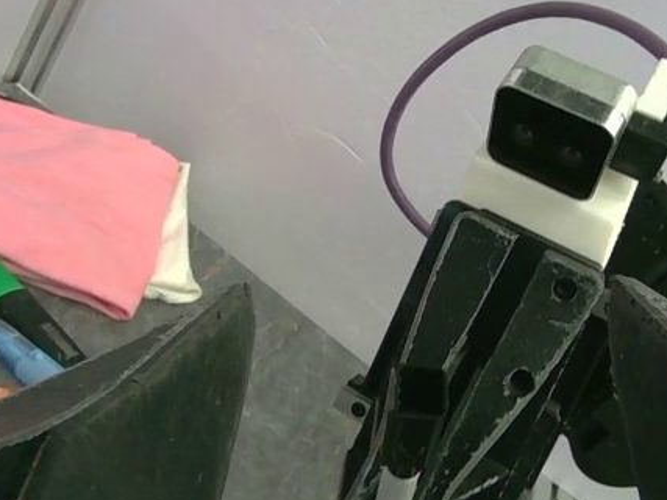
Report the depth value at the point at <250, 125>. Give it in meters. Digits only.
0.762

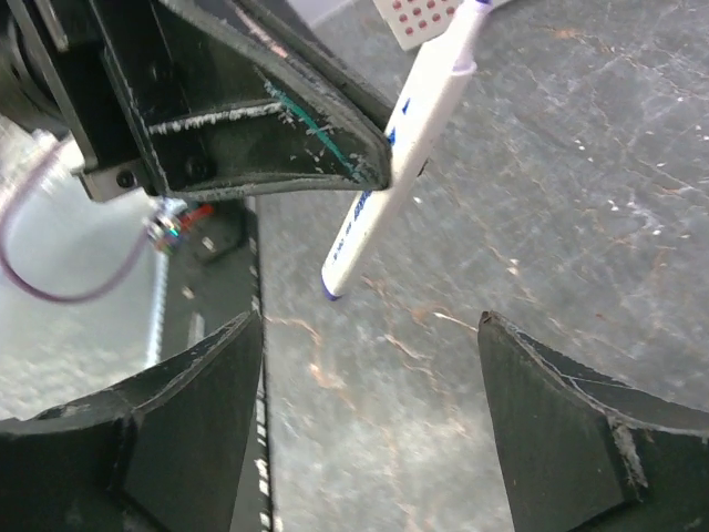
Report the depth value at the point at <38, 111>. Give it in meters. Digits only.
0.208

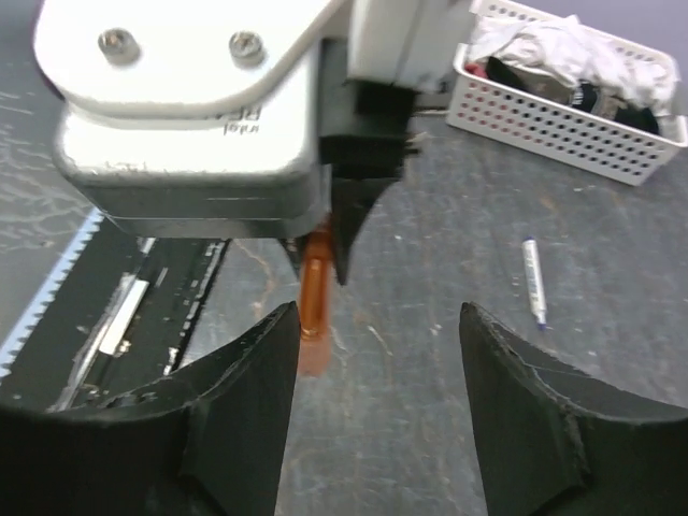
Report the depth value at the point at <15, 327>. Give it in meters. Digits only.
0.394

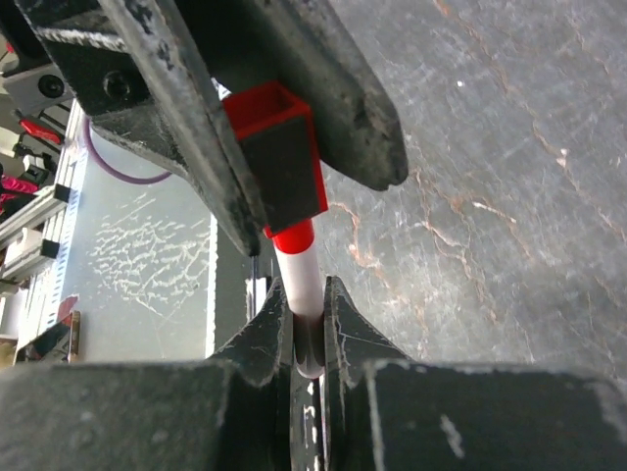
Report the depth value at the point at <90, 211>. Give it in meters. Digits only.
0.682

